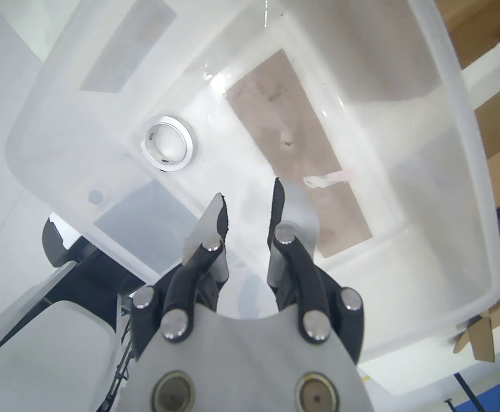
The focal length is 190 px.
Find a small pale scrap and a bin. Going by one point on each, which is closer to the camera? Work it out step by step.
Small pale scrap: at (329, 179), depth: about 18.7 cm
Bin: at (450, 97), depth: about 15.2 cm
Comparison: 15.2 < 18.7
Closer: bin
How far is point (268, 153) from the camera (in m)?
0.177
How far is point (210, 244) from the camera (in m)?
0.085
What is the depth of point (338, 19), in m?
0.132
